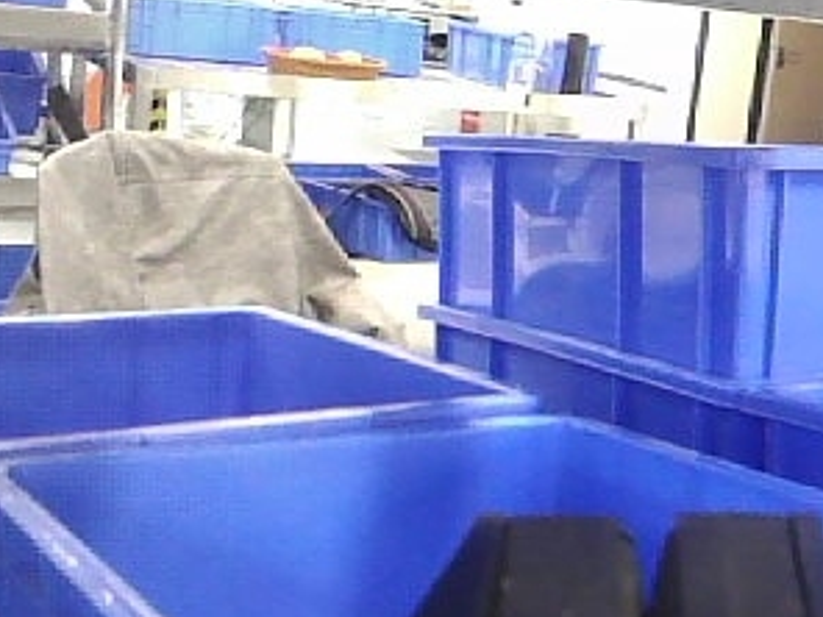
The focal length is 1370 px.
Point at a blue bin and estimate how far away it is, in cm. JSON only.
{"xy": [777, 265], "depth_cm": 89.1}
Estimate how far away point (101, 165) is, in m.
2.068
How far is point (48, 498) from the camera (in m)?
0.614
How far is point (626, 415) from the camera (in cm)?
96.4
